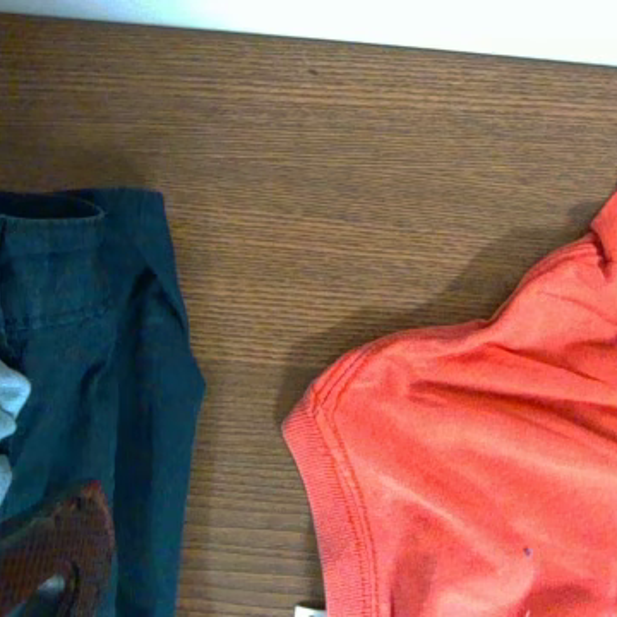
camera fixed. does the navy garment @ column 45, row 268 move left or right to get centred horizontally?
Right.
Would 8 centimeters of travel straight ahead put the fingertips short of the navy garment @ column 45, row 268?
Yes.
